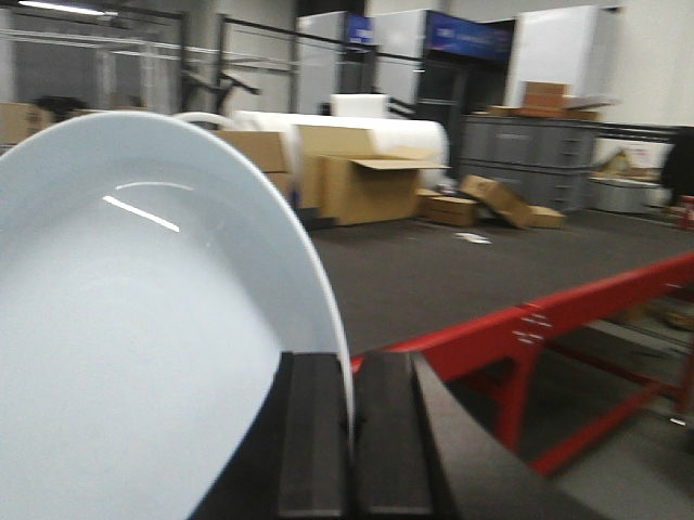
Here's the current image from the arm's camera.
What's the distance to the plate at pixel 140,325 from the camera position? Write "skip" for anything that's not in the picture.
7.0 inches
